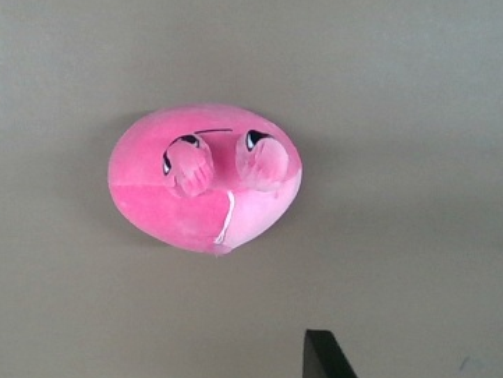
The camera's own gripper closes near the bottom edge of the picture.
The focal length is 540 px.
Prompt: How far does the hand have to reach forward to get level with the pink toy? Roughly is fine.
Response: roughly 10 inches

